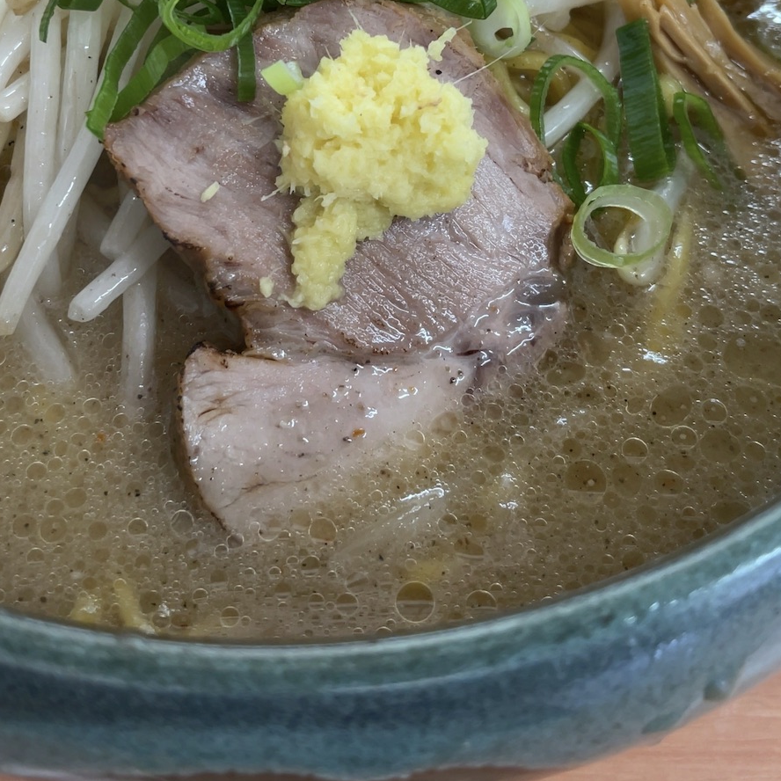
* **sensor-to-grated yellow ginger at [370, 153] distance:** 0.22 metres
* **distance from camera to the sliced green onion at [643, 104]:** 0.26 metres
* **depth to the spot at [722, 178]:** 0.26 metres
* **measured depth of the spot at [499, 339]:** 0.24 metres
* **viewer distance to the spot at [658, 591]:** 0.18 metres
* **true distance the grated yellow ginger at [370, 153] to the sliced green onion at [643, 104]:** 0.06 metres
